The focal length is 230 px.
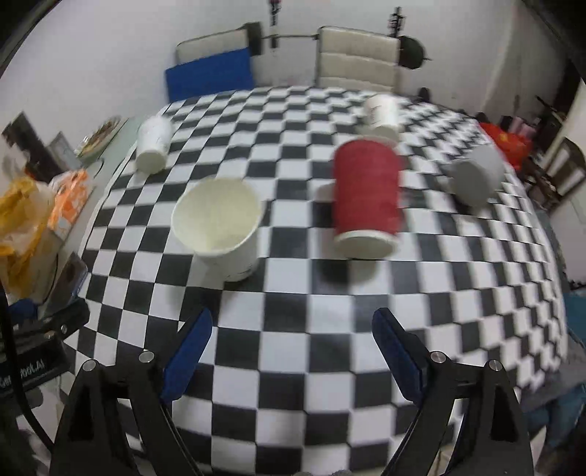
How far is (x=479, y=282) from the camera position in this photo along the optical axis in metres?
0.226

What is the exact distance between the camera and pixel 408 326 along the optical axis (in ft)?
0.686

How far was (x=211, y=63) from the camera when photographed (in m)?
0.807

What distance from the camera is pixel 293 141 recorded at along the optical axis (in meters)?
0.346

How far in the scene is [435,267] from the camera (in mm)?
239

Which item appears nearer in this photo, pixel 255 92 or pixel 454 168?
pixel 454 168

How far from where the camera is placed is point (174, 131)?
388 mm

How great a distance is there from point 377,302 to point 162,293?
241 millimetres

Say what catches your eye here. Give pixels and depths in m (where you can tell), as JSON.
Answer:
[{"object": "grey cup", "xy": [474, 179], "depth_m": 0.245}, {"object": "checkered cloth", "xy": [329, 330], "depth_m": 0.212}, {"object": "red cup", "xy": [367, 200], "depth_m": 0.200}, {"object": "white cup", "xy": [220, 228]}]

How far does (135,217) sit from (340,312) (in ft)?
1.034

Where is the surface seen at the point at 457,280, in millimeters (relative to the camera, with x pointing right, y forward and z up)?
(212, 229, -41)

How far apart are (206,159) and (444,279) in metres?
0.388

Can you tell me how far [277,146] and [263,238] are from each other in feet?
0.564

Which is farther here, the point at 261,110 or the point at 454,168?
the point at 261,110

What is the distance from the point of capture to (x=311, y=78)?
5.705ft

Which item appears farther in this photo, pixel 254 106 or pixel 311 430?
pixel 254 106

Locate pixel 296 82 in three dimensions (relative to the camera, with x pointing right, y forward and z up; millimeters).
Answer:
(45, 1790, 1634)

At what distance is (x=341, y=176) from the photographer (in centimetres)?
22.5
